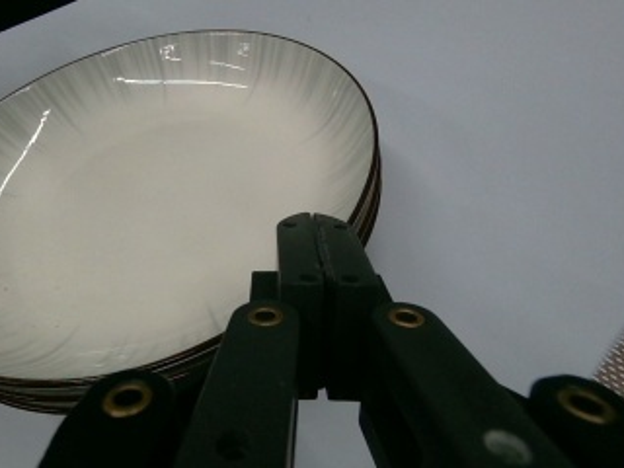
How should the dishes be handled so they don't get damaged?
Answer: Grip them gently by the rim and set them down softly, since they look breakable.
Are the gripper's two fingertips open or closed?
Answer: Closed together
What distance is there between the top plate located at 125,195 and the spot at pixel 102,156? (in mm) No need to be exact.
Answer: 29
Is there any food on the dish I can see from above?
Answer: No, there is no food on it.
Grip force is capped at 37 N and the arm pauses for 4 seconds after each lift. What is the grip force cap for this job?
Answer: 37 N
